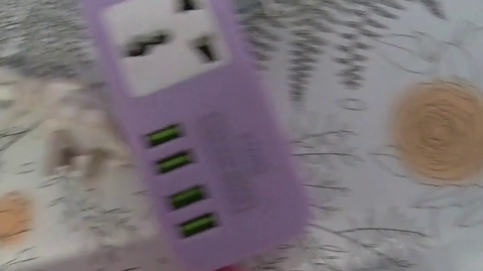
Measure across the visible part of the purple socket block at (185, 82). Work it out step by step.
Physical size ~ 4.9 cm
Opposite edges: (113, 111), (251, 57)
Size in pixels = sqrt((251 - 113)**2 + (111 - 57)**2) = 148 px
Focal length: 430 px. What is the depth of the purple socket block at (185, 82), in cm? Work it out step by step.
Distance from the camera = focal length * physical size / size in pixels = 430 * 4.9 / 148 = 14.2 cm
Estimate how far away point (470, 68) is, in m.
0.17
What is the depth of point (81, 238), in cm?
17.0
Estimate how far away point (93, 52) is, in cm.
17.9
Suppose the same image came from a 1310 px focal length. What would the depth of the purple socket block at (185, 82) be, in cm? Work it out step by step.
Distance from the camera = focal length * physical size / size in pixels = 1310 * 4.9 / 148 = 43.4 cm
